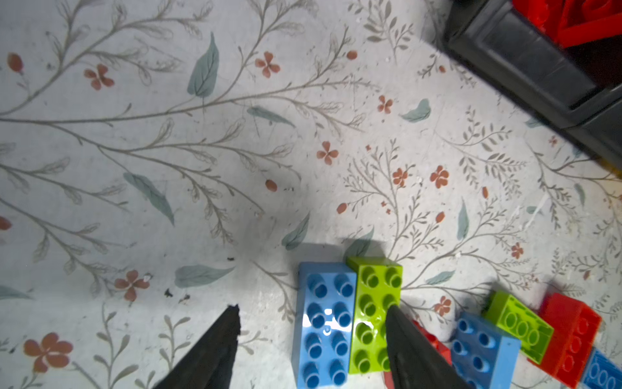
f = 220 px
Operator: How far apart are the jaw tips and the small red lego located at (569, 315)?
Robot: The small red lego located at (569, 315) is 23.9 cm away.
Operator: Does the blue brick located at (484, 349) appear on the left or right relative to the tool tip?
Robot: Right, as far as I can tell.
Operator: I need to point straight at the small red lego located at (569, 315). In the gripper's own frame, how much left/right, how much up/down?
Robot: The in-plane displacement from the gripper axis to the small red lego located at (569, 315) amounts to 21.8 cm to the right and 8.0 cm down.
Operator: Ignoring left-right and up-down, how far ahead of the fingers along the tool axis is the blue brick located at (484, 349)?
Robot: Looks like 2.9 cm.
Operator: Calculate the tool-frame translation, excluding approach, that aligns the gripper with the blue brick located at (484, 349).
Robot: In the gripper's own frame, pointing the fingers straight at the blue brick located at (484, 349) calls for a shift of 12.3 cm to the right and 7.3 cm down.
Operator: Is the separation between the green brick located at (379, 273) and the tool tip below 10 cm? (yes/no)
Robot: yes
